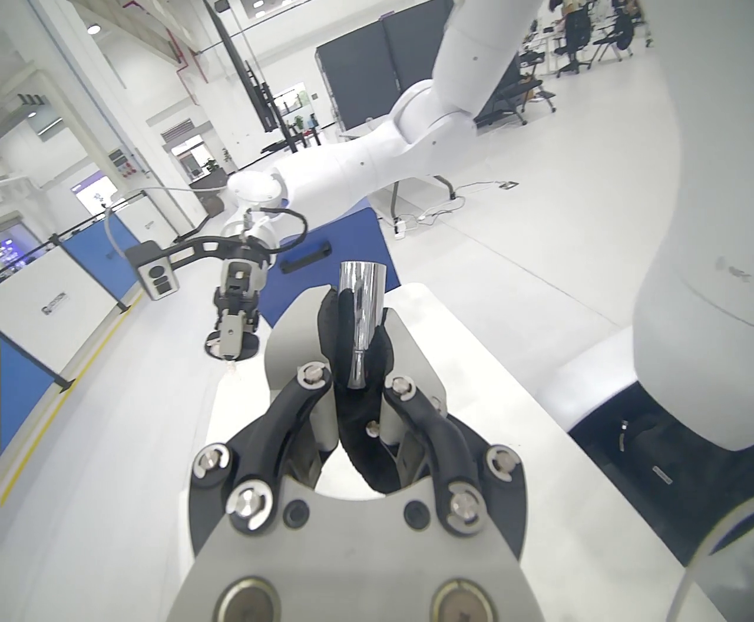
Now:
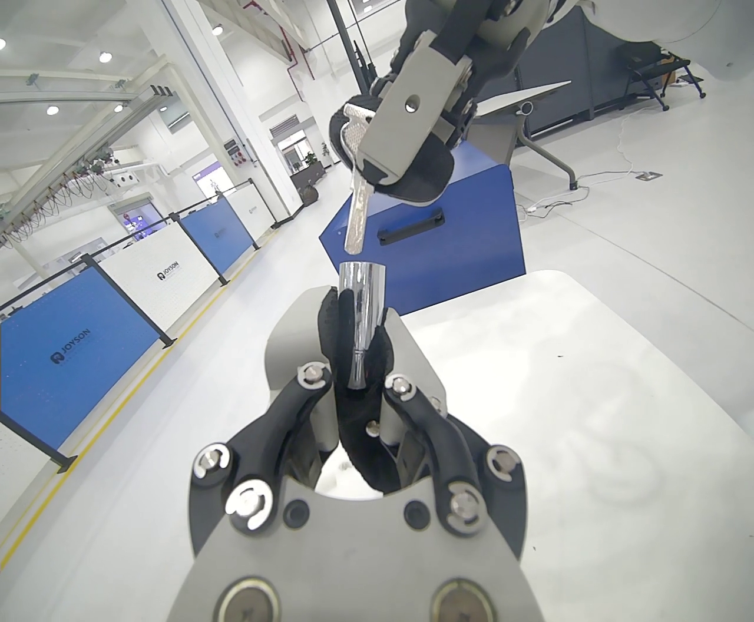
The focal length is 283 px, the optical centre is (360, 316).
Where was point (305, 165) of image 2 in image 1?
[206, 172]
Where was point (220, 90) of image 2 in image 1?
[100, 98]
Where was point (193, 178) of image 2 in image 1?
[71, 191]
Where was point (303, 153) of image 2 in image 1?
[202, 159]
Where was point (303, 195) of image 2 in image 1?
[207, 206]
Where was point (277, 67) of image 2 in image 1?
[164, 69]
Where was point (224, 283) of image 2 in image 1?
[124, 309]
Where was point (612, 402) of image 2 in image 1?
[443, 374]
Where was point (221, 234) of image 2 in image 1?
[114, 255]
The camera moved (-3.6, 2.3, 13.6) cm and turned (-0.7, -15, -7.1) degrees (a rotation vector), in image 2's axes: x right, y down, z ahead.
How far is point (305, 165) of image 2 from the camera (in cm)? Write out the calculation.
Same point in image 1: (206, 172)
Lens distortion: small
With the camera's turn undone = (206, 172) rotated by (0.7, 15, 7.1) degrees = (308, 169)
Shift in y = 169 - 165 = 4 px, too small to triangulate
Depth by eye: about 694.2 cm
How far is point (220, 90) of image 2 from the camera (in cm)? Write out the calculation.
Same point in image 1: (100, 98)
Lens distortion: too large to triangulate
Depth by eye: about 434.8 cm
